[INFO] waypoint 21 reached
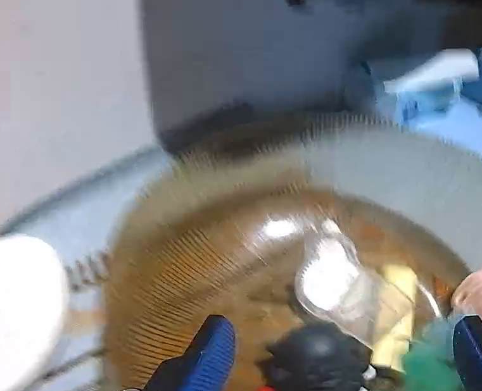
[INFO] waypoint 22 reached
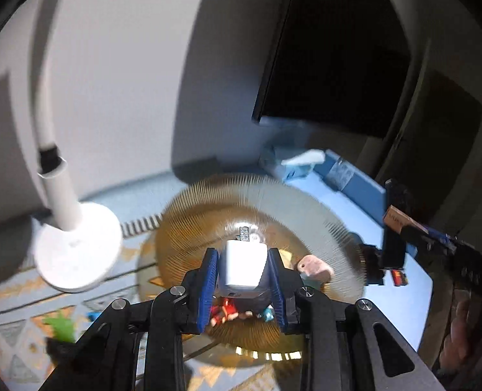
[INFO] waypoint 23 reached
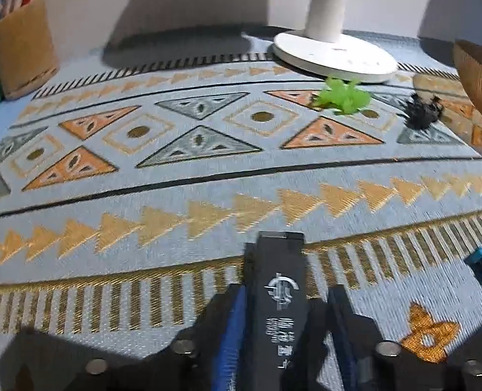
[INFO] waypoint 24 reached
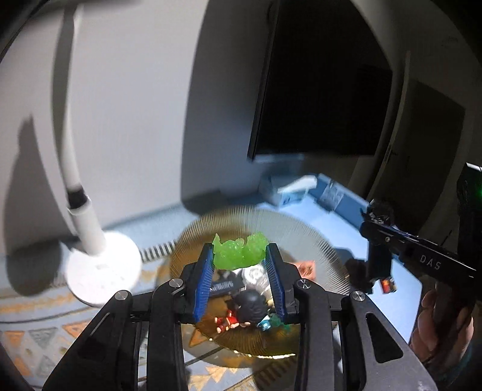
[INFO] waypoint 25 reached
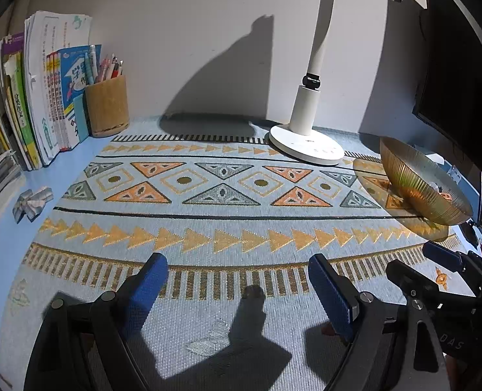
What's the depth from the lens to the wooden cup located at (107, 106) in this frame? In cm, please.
Approximately 30.3 cm.
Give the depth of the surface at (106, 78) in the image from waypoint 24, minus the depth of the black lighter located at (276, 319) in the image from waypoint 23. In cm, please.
7.7 cm.
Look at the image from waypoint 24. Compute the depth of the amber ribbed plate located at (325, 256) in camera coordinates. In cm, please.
Approximately 29.6 cm.
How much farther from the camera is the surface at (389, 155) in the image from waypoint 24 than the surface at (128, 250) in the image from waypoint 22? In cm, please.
97.8 cm.
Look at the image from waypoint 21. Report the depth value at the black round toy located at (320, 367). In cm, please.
Approximately 16.2 cm.
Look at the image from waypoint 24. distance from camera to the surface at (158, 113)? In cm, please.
Approximately 27.4 cm.
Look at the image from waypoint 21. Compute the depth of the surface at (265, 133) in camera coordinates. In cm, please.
Approximately 28.5 cm.
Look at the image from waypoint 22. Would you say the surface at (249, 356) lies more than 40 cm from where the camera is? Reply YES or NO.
NO.
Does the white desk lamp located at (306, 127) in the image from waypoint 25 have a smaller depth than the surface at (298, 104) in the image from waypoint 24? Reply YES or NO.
NO.
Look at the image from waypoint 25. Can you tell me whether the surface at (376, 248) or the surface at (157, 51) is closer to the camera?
The surface at (376, 248).
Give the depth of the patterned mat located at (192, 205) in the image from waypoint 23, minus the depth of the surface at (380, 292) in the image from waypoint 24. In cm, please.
-11.9 cm.
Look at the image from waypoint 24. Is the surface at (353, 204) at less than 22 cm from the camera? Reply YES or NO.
NO.
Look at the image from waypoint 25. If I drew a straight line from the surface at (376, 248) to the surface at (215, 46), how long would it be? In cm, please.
Approximately 44.5 cm.
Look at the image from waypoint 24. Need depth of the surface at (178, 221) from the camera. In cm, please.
Approximately 38.3 cm.
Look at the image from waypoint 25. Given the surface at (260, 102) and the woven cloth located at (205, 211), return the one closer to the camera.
The woven cloth located at (205, 211).
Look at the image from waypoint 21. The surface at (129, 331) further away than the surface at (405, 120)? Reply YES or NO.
NO.
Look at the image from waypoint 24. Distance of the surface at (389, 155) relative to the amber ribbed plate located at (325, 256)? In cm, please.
Approximately 159.8 cm.
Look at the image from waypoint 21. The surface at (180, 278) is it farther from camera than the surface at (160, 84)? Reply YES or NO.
NO.
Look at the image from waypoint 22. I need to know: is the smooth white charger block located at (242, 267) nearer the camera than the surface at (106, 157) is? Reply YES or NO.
YES.
